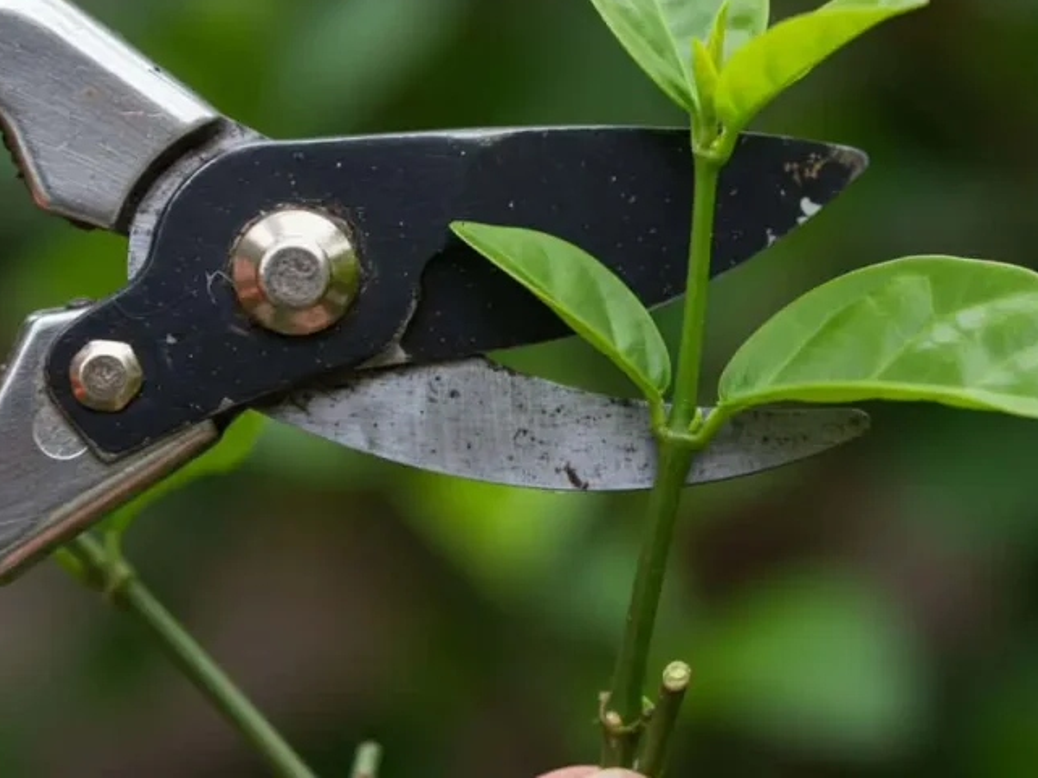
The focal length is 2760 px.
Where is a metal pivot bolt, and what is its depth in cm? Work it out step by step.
Location: (296, 272)
Edges: (233, 261), (358, 282)
Size in pixels = sqrt((358 - 233)^2 + (282 - 261)^2) = 127 px
Actual size ≈ 1.5 cm
Distance = focal length * actual size / size in pixels = 2760 * 1.5 / 127 = 32.6 cm
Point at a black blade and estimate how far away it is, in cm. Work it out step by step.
Location: (416, 253)
Edges: (52, 353), (860, 154)
Size in pixels = sqrt((860 - 52)^2 + (353 - 154)^2) = 832 px
Actual size ≈ 9.8 cm
Distance = focal length * actual size / size in pixels = 2760 * 9.8 / 832 = 32.5 cm
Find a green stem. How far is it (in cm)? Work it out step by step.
Location: (666, 477)
Edges: (616, 765), (726, 139)
Size in pixels = sqrt((726 - 616)^2 + (765 - 139)^2) = 636 px
Actual size ≈ 6.8 cm
Distance = focal length * actual size / size in pixels = 2760 * 6.8 / 636 = 29.5 cm
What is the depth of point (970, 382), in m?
0.288
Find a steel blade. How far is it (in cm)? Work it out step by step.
Location: (540, 427)
Edges: (257, 408), (854, 437)
Size in pixels = sqrt((854 - 257)^2 + (437 - 408)^2) = 598 px
Actual size ≈ 7.1 cm
Distance = focal length * actual size / size in pixels = 2760 * 7.1 / 598 = 32.8 cm
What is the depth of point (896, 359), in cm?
29.1
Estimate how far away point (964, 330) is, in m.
0.290
